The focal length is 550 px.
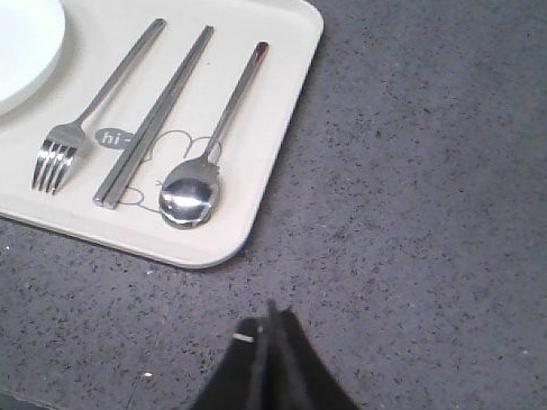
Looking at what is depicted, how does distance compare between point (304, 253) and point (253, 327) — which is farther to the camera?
point (304, 253)

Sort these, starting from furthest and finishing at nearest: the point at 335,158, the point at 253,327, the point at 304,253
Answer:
1. the point at 335,158
2. the point at 304,253
3. the point at 253,327

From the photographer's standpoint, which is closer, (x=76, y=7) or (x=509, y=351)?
(x=509, y=351)

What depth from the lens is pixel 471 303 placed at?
33.0 cm

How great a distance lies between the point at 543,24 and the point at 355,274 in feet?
1.00

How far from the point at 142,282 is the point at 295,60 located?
0.22 metres

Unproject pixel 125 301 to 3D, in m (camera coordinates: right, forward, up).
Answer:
(-0.086, 0.319, -0.056)

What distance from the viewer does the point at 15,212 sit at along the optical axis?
343 millimetres

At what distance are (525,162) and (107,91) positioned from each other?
11.98 inches

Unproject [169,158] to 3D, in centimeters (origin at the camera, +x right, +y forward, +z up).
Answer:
(-7.2, 38.0, 3.2)

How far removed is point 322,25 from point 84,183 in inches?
8.91

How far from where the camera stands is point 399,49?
0.46 metres

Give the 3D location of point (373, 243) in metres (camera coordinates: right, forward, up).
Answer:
(0.063, 0.350, -0.024)

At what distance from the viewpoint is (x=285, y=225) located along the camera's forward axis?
35.4 centimetres

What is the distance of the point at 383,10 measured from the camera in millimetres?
486

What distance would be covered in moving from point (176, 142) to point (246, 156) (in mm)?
51

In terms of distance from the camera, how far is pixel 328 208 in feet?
1.19

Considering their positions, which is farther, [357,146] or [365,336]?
[357,146]

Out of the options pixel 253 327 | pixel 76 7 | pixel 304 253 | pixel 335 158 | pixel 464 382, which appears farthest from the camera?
pixel 76 7

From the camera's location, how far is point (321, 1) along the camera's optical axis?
1.603 ft

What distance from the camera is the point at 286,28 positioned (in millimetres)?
462

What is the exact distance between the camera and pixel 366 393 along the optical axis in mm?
297

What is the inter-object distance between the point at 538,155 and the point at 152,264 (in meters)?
0.28
